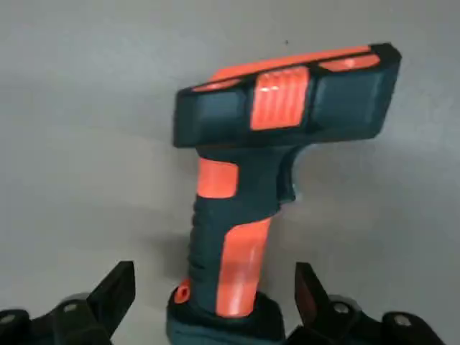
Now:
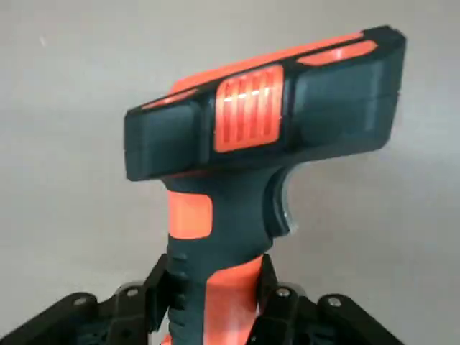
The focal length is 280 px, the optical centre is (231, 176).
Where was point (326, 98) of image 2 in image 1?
moved
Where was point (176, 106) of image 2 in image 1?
moved
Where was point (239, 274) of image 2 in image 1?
moved
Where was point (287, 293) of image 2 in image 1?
on the gripper
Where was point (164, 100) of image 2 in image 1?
moved
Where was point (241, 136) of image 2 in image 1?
moved
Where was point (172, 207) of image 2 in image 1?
moved
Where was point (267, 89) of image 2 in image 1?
moved
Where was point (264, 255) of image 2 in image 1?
on the gripper
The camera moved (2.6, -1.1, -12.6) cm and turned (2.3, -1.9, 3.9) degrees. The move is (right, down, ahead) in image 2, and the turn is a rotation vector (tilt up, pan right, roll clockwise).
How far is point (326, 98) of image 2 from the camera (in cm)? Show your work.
Same point in image 1: it moved, so can't triangulate
Depth: about 8.1 cm
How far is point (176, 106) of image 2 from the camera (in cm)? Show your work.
Same point in image 1: it moved, so can't triangulate
Depth: about 9.1 cm
